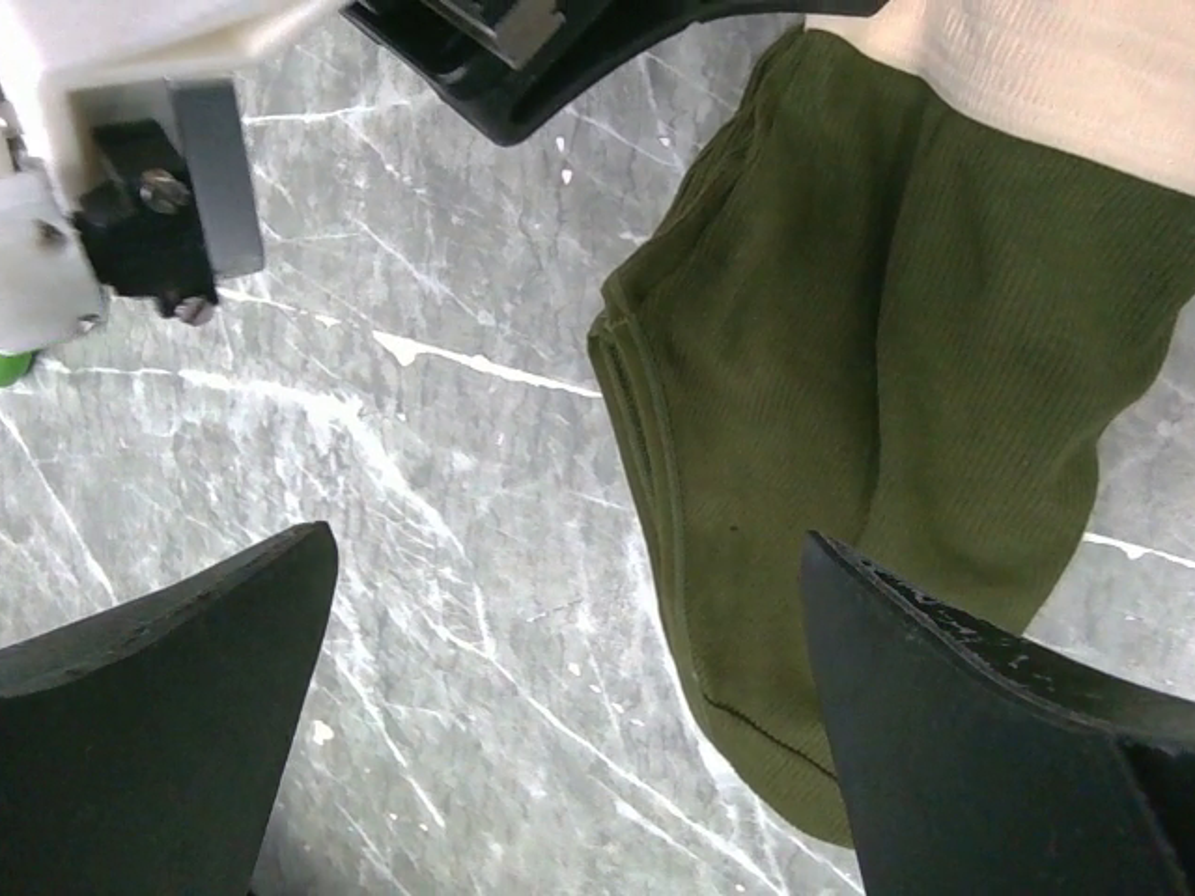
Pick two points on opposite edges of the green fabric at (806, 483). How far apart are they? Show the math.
Actual span ≈ 18.8 cm
Opposite edges: (695, 712), (982, 125)
Span in the image = sqrt((982 - 695)^2 + (712 - 125)^2) = 653 px
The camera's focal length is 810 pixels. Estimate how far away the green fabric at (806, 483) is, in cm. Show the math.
Depth = focal length * actual span / span in the image = 810 * 18.8 / 653 = 23.3 cm
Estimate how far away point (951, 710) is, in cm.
8.5
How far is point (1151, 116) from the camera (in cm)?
17.2
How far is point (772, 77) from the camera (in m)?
0.223
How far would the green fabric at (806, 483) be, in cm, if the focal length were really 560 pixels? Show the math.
Depth = focal length * actual span / span in the image = 560 * 18.8 / 653 = 16.1 cm
